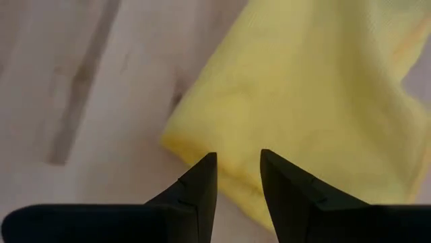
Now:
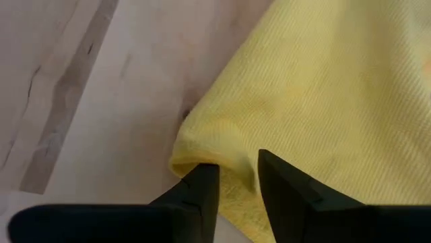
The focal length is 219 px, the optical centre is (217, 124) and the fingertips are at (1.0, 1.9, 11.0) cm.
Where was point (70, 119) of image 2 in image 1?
[81, 109]
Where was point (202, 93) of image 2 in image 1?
[190, 82]
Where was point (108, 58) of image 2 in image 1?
[112, 56]
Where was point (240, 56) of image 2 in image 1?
[223, 49]
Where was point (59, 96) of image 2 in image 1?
[74, 91]
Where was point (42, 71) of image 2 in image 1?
[60, 70]
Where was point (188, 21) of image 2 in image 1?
[176, 21]
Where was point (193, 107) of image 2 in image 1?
[184, 95]
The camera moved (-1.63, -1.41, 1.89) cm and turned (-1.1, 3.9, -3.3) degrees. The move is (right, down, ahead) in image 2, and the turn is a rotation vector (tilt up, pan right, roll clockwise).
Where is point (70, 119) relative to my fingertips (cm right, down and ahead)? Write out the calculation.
Match in image 1: (81, 109)
Lens distortion: small
Corrected for the turn = (81, 109) rotated by (1.1, -3.9, 3.3) degrees = (60, 95)
Disparity in y = 95 − 119 = -24 px
Pixels from centre = 95 − 124 = -29 px
Depth = (focal length × move down − pixels from centre × move ahead) / disparity = (219 × (-1.41) − (-29) × 1.89) / (-24) = (-308.79 − (-54.81)) / (-24) = -253.98 / (-24) = 10.6 cm
Right of the camera = (x − centre x) × depth / focal length = (70 − 217) × 10.6 / 219 = -7.1 cm
Down from the camera = (y − centre y) × depth / focal length = (119 − 124) × 10.6 / 219 = -0.2 cm
Offset = (right, down, depth) − fingertips = (-7.1, -0.2, 10.6) − (1.0, 1.9, 11.0) = (-8.1, -2.1, -0.4) cm
Between the fingers? no
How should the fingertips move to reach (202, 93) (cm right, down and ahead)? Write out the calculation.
Match in image 1: (190, 82)
Lens distortion: small
Corrected for the turn = (190, 82) rotated by (1.1, -3.9, 3.3) degrees = (177, 75)
Disparity in x = 177 − 202 = -25 px
Pixels from centre = 177 − 217 = -40 px
Depth = (focal length × move right − pixels from centre × move ahead) / disparity = (219 × (-1.63) − (-40) × 1.89) / (-25) = (-356.97 − (-75.6)) / (-25) = -281.37 / (-25) = 11.3 cm
Right of the camera = (x − centre x) × depth / focal length = (202 − 217) × 11.3 / 219 = -0.8 cm
Down from the camera = (y − centre y) × depth / focal length = (93 − 124) × 11.3 / 219 = -1.6 cm
Offset = (right, down, depth) − fingertips = (-0.8, -1.6, 11.3) − (1.0, 1.9, 11.0) = (-1.8, -3.5, 0.3) cm
Between the fingers? no
